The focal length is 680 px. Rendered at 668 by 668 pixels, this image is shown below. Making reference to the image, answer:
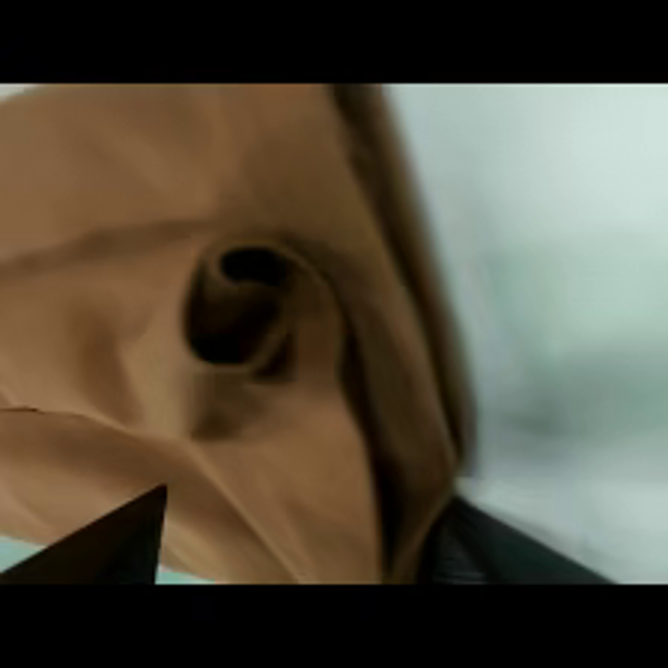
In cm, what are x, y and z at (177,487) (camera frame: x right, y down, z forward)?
(-4.0, 4.1, 24.1)

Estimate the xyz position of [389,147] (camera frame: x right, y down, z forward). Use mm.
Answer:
(21, -46, 142)

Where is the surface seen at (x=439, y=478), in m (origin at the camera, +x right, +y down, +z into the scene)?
(0.041, 0.029, 0.185)

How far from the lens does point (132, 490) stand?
0.252m

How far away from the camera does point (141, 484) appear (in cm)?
24.8

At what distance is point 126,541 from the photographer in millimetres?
157

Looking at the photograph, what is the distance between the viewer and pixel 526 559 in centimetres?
14.3

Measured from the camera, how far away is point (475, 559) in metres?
0.158

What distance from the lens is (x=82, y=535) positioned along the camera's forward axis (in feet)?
0.508

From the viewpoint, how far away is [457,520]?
17.0cm

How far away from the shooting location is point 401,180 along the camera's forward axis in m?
0.144

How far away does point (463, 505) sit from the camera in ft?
0.578
